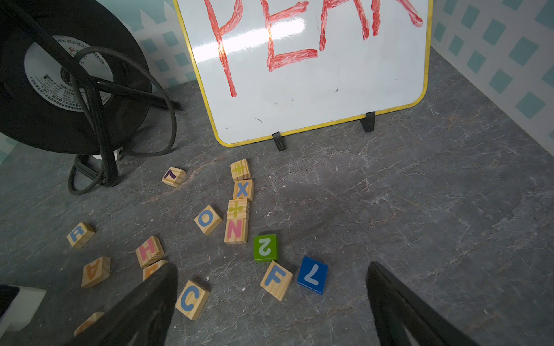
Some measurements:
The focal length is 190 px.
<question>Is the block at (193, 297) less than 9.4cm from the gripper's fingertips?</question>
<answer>No</answer>
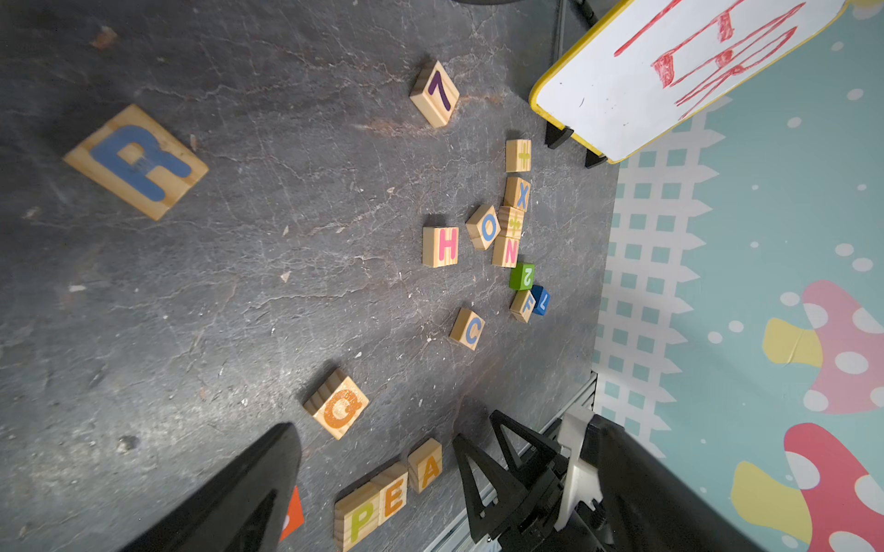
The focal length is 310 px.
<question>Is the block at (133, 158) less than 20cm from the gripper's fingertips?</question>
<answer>Yes</answer>
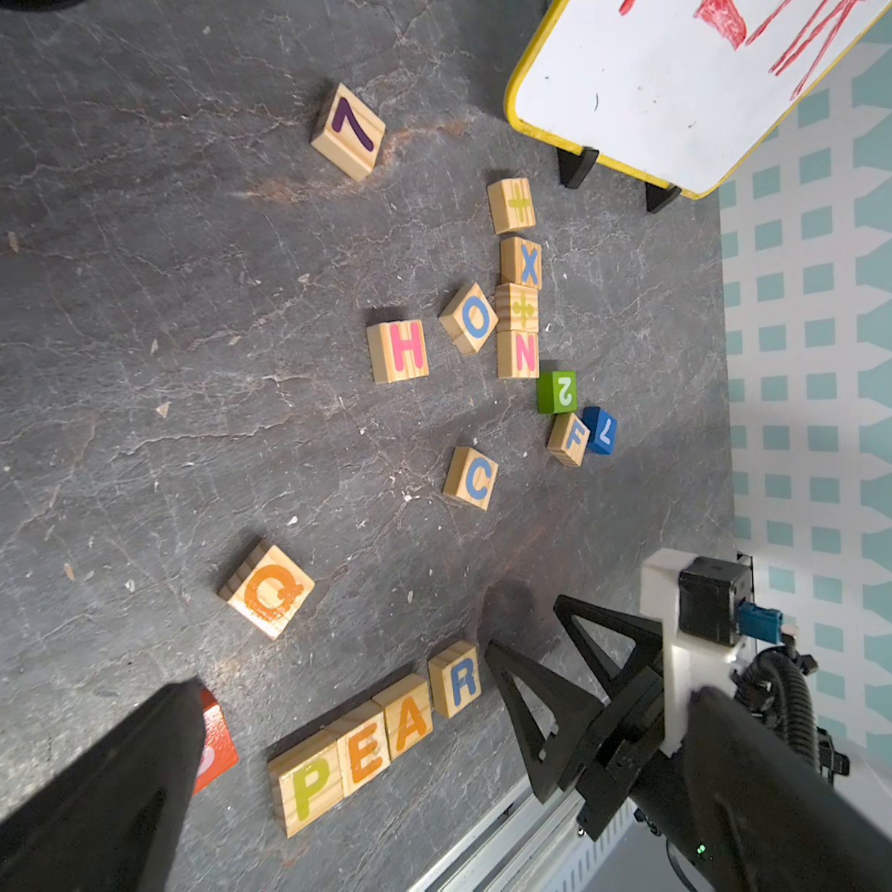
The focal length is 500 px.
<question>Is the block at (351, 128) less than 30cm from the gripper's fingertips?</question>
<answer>Yes</answer>
